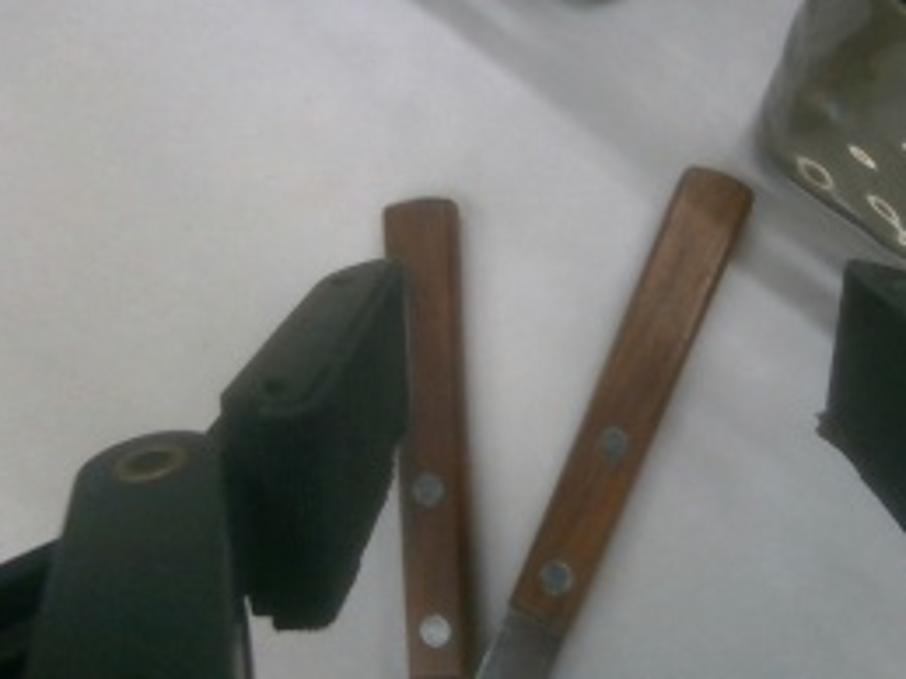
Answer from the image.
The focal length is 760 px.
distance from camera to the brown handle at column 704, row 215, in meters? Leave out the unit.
0.159

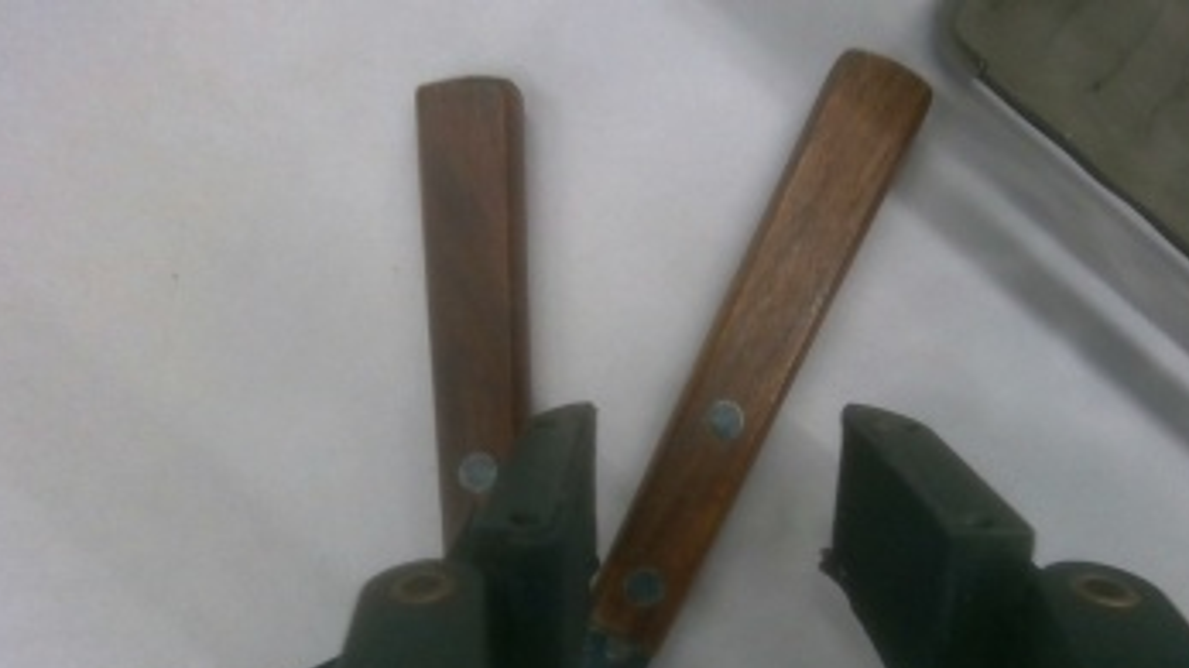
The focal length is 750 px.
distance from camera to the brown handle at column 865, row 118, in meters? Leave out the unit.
0.113

